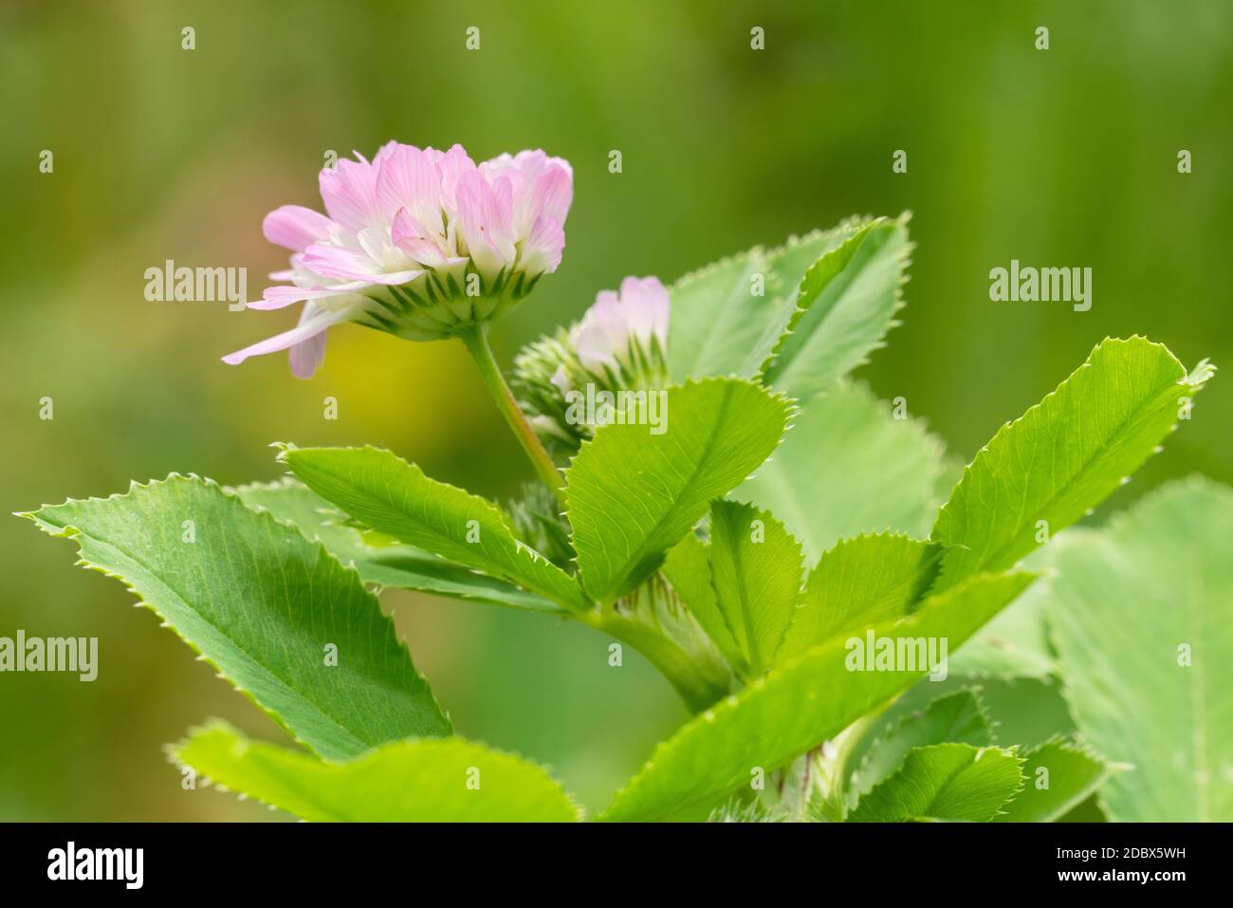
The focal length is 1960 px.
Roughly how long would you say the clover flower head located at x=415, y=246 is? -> 1.5 centimetres
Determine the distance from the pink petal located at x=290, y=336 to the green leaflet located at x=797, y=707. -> 2.6 centimetres
